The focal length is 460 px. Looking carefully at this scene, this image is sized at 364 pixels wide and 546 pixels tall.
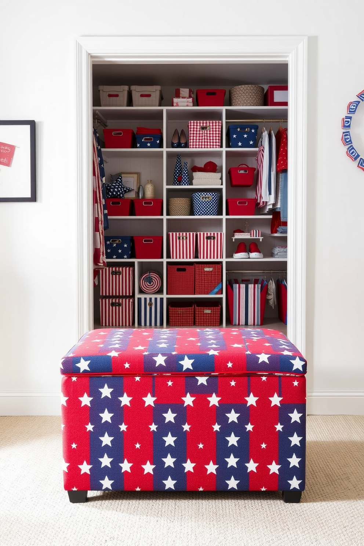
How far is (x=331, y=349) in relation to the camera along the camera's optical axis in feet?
8.87

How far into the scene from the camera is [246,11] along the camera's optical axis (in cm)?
258

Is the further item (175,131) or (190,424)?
(175,131)

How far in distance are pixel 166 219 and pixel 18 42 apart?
2094 mm

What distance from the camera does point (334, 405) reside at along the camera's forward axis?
2705mm

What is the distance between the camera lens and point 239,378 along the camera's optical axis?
1681 millimetres

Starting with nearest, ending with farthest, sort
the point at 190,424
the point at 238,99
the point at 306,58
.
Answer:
the point at 190,424
the point at 306,58
the point at 238,99

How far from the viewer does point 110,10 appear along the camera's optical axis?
2.58m

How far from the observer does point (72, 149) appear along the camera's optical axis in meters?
2.63

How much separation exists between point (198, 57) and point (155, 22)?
31 centimetres

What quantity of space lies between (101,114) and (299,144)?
2.16 m

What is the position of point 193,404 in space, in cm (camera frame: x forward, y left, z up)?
(168, -4, -48)

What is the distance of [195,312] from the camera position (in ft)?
13.4

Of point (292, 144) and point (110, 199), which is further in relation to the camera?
point (110, 199)

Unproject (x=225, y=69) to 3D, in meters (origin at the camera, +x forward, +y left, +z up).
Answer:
(3.73, -0.36, 1.66)

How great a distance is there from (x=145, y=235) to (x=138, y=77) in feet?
4.65

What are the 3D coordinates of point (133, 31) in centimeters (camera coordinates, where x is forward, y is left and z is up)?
(258, 28, 136)

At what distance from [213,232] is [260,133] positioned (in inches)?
44.5

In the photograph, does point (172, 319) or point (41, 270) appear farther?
point (172, 319)

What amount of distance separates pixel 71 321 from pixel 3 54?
1.57m

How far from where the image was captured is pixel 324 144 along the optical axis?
2637 mm

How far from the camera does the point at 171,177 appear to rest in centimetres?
443

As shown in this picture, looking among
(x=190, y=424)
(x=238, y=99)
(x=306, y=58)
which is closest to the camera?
(x=190, y=424)
